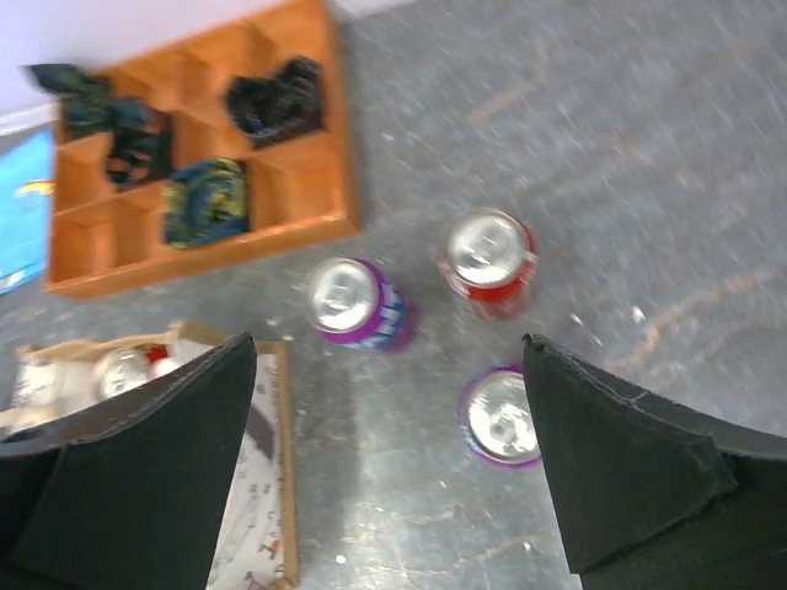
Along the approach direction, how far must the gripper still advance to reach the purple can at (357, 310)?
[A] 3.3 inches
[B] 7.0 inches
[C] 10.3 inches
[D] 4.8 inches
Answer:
[D]
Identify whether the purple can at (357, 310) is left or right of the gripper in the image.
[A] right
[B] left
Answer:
[B]
